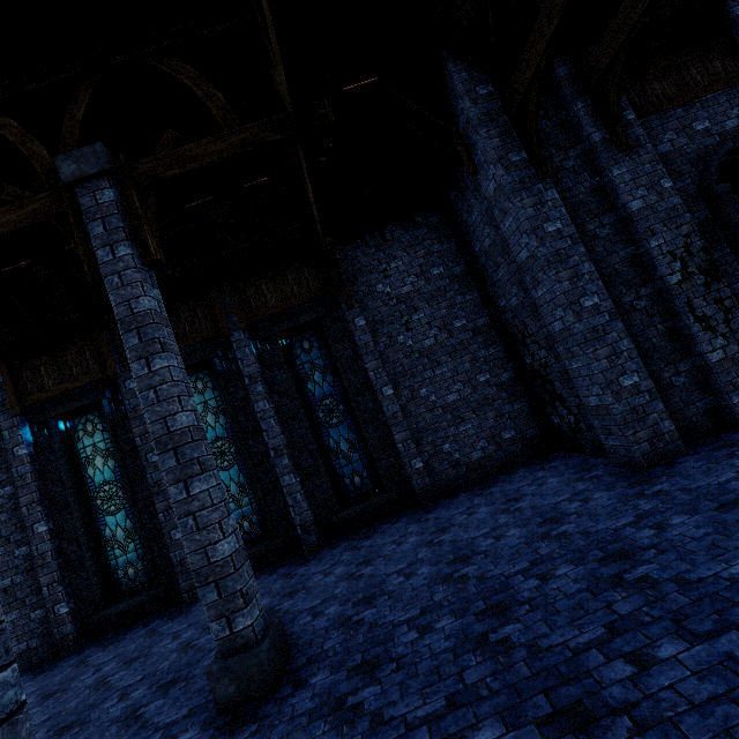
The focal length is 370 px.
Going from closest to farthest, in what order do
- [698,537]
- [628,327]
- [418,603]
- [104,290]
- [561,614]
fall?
[561,614] → [698,537] → [418,603] → [628,327] → [104,290]

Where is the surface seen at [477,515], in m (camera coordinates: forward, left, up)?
(7.00, -2.05, -2.77)

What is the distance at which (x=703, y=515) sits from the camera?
167 inches

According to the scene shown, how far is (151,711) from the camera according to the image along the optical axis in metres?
4.71

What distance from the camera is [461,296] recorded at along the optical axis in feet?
32.3

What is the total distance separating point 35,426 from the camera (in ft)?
31.0

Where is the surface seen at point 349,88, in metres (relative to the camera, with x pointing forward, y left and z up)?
(7.69, 0.42, 5.85)

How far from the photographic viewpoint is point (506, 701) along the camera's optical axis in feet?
9.44

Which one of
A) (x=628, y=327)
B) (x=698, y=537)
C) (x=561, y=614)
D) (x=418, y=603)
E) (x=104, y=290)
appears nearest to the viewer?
(x=561, y=614)

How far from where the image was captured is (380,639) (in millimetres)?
4328

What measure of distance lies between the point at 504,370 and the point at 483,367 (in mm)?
542

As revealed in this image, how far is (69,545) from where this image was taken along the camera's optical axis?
9.06 meters

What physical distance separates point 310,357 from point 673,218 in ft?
26.9

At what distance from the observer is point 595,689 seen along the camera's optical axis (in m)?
2.69

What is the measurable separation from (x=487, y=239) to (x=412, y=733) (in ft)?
28.4

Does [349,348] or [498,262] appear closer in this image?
[498,262]

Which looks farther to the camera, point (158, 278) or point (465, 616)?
point (158, 278)

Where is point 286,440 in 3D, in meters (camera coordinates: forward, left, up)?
(9.48, 2.12, -1.82)

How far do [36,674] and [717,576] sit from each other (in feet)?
40.0

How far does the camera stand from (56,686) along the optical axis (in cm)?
684

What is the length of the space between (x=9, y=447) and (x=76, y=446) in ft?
4.43

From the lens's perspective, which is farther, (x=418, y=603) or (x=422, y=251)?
(x=422, y=251)

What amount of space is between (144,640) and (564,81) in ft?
44.9
